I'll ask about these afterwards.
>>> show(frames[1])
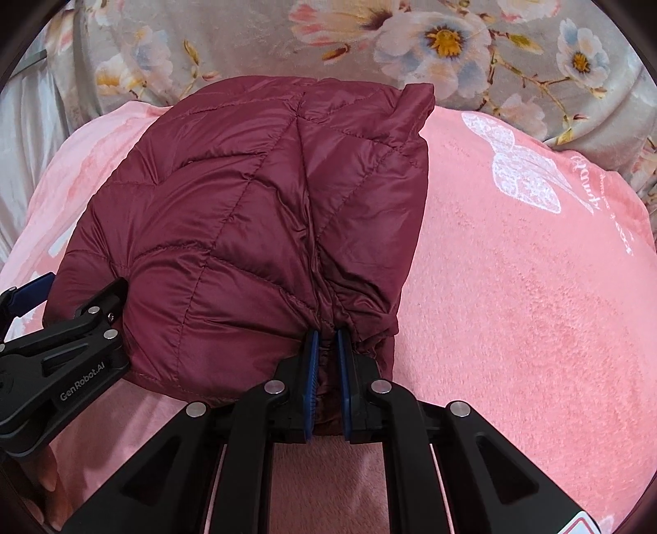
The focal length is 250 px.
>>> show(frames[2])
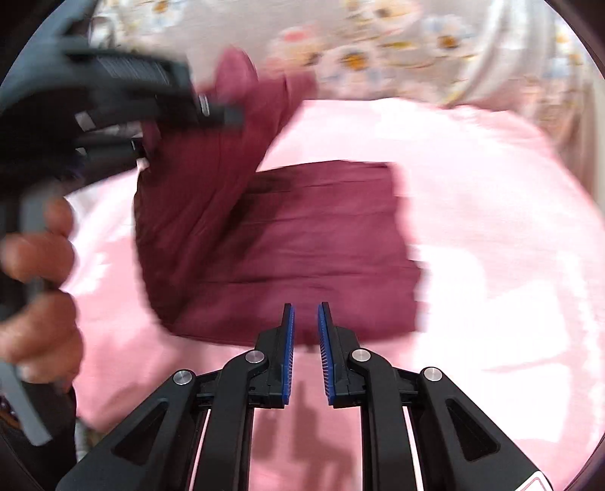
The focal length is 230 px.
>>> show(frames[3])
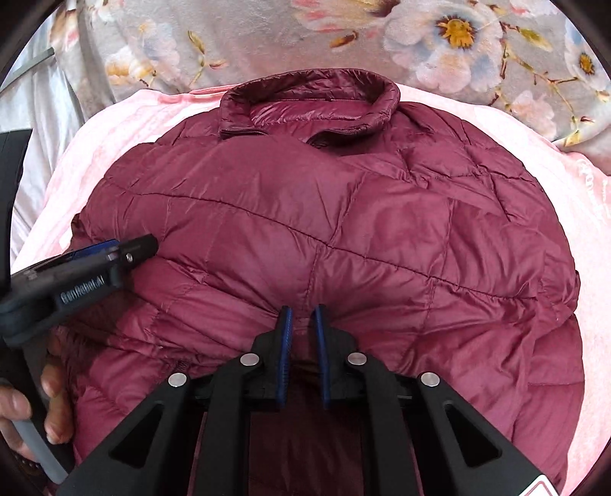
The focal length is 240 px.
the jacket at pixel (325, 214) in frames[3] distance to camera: 134mm.
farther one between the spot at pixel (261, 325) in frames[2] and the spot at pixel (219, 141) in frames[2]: The spot at pixel (261, 325) in frames[2].
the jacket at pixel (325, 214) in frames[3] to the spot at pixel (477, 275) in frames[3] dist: 95mm.
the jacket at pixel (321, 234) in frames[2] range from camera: 253mm.
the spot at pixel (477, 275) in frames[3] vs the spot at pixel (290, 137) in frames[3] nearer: The spot at pixel (477, 275) in frames[3].
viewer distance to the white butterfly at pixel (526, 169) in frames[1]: 260mm.
